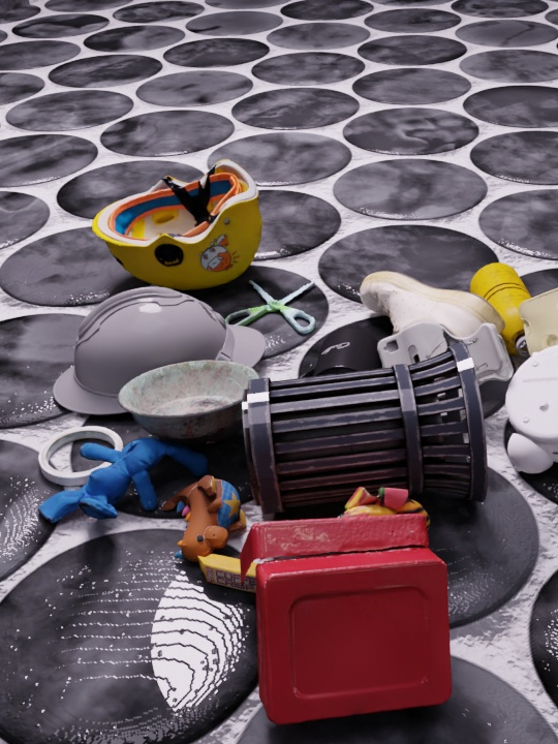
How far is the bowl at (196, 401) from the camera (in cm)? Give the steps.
Opposite edges: (118, 396), (245, 396)
Actual span ≈ 14.1 cm
Span in pixels = 245 − 118 = 127 px
Focal length ≈ 950 px
Depth = focal length × actual span / span in pixels = 950 × 14.1 / 127 = 105.5 cm
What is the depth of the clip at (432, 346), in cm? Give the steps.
Opposite edges: (379, 340), (503, 402)
Actual span ≈ 16.0 cm
Span in pixels = √((503 − 379)² + (402 − 340)²) = 139 px
Depth = focal length × actual span / span in pixels = 950 × 16.0 / 139 = 109.4 cm
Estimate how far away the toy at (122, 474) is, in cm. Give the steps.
Opposite edges: (39, 510), (205, 458)
Actual span ≈ 18.2 cm
Span in pixels = √((205 − 39)² + (510 − 458)²) = 174 px
Depth = focal length × actual span / span in pixels = 950 × 18.2 / 174 = 99.4 cm
